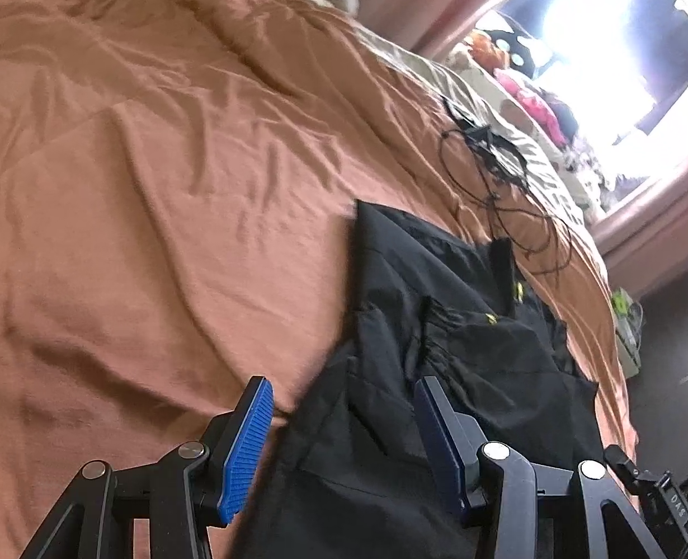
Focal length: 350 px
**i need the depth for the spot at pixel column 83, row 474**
About 5.8 centimetres

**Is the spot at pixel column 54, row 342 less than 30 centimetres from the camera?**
Yes

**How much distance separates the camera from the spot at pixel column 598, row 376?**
About 61.0 centimetres

